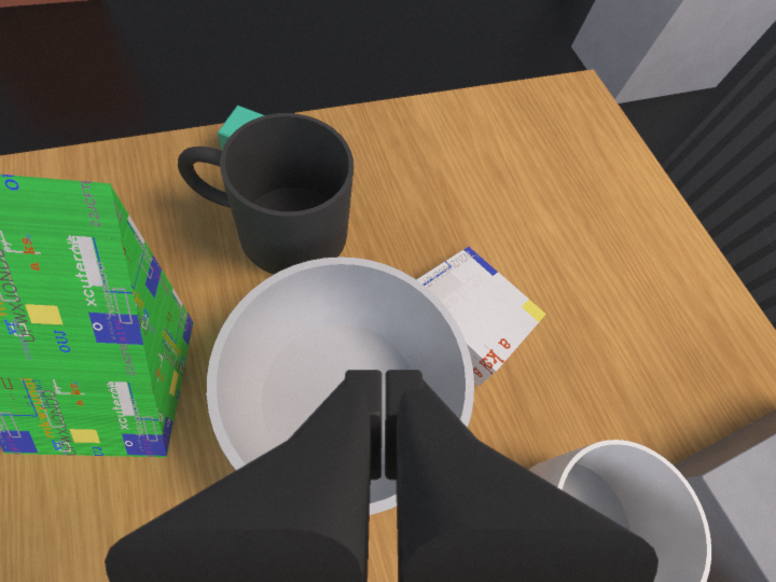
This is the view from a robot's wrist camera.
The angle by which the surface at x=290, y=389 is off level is 0 degrees.
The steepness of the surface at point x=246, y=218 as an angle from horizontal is 90 degrees.
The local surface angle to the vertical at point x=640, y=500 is 1 degree.
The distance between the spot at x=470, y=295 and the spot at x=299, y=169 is 16 centimeters.
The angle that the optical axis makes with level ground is 63 degrees.
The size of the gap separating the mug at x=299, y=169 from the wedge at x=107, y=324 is 6 centimeters.
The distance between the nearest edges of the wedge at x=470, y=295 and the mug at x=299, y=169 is 6 centimeters.
